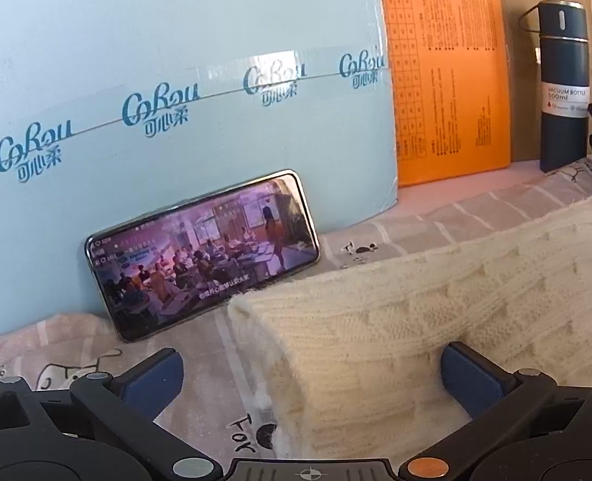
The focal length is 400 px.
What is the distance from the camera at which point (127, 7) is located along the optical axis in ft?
0.665

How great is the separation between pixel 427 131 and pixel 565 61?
7.70 inches

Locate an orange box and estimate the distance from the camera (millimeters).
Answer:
(445, 67), 392 millimeters

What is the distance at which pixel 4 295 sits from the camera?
205 mm

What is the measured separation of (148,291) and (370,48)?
26.0cm

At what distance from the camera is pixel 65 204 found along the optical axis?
217mm

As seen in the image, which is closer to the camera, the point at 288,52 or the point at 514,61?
the point at 288,52

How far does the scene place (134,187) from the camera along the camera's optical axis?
0.239m

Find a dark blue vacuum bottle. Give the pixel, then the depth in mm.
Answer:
(563, 83), 362 mm

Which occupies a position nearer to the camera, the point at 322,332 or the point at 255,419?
the point at 322,332

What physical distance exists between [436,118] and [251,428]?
1.240ft

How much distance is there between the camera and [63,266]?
22.5 centimetres

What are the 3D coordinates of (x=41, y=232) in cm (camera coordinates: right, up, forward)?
(-15.8, 0.6, 21.2)

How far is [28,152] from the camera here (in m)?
0.196

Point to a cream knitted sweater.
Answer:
[445, 308]

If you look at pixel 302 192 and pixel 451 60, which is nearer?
pixel 302 192

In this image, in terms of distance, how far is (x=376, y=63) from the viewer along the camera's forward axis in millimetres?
317

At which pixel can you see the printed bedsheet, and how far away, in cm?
(419, 222), 32.2 cm

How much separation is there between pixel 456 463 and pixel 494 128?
462 millimetres

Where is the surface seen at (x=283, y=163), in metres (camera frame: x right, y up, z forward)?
(-0.009, 0.057, 0.295)

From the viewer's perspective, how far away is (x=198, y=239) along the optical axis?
10.19 inches

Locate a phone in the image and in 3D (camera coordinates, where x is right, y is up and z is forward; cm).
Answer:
[204, 254], at (-6.0, -0.9, 26.1)

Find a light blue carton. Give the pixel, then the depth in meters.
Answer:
[124,72], 0.215 meters
